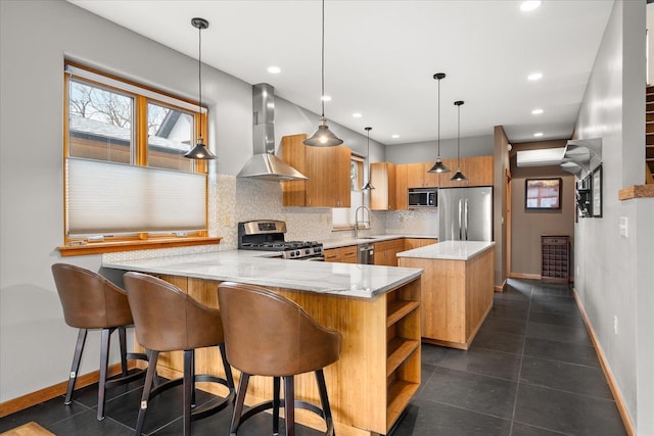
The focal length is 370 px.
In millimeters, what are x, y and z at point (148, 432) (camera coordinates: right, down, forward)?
(-1050, 1264, 2176)

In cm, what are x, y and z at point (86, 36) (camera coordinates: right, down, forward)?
(-186, -140, 285)

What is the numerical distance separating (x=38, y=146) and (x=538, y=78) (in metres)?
4.83

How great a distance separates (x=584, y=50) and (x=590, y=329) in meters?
2.87

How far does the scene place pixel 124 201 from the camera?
3.10 metres

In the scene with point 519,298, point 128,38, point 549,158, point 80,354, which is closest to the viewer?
point 80,354

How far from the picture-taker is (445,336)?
11.8 ft

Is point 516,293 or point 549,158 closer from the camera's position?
point 516,293

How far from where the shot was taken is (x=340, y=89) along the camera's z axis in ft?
15.1

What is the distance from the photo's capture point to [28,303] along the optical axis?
99.0 inches

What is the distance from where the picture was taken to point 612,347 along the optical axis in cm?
275

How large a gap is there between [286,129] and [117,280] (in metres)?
2.87

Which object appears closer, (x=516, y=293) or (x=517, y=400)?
(x=517, y=400)

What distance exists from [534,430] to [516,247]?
6225 millimetres

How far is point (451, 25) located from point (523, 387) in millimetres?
2917

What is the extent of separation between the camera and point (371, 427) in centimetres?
203

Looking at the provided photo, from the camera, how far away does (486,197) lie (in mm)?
6469

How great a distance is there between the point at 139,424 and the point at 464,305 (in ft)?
9.09

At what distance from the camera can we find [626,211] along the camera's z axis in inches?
89.6

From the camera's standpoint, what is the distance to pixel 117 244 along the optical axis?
9.70 feet

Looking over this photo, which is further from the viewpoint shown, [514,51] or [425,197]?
[425,197]

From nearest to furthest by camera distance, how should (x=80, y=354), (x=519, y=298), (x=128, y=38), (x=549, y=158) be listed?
1. (x=80, y=354)
2. (x=128, y=38)
3. (x=519, y=298)
4. (x=549, y=158)

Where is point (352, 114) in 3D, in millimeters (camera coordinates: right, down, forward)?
(388, -1600, 5727)
